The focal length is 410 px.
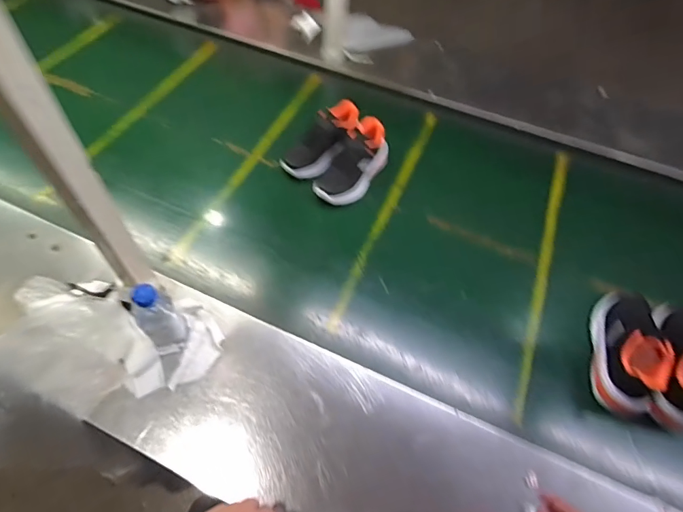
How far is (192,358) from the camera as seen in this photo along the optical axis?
0.676m

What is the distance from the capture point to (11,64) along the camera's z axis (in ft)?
1.167

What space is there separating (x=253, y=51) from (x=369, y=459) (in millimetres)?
1141

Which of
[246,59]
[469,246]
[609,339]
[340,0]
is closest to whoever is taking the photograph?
[609,339]

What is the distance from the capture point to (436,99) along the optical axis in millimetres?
1103

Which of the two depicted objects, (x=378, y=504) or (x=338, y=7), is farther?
(x=338, y=7)

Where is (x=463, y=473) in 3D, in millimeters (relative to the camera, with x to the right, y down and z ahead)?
(183, 332, 642)

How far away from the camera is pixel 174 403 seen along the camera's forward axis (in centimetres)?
64.1

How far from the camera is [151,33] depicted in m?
1.275

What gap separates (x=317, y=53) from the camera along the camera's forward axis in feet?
3.894

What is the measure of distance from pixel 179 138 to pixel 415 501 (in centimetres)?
91.6

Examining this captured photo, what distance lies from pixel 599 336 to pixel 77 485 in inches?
53.71

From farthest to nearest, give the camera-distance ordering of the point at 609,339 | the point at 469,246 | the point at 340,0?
the point at 340,0, the point at 469,246, the point at 609,339

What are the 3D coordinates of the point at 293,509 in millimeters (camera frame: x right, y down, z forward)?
(-71, 366, 590)

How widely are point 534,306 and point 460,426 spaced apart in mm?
304

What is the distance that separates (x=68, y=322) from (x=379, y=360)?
2.328 ft

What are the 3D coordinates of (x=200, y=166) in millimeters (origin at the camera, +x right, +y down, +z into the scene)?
(-349, -218, 986)

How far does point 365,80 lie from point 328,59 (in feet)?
0.380

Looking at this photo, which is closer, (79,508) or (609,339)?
(609,339)

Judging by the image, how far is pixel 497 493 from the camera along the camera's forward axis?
62.8 centimetres

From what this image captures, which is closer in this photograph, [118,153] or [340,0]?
[118,153]

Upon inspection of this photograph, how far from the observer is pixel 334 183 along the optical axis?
0.894m

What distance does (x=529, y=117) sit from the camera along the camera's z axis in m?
1.338
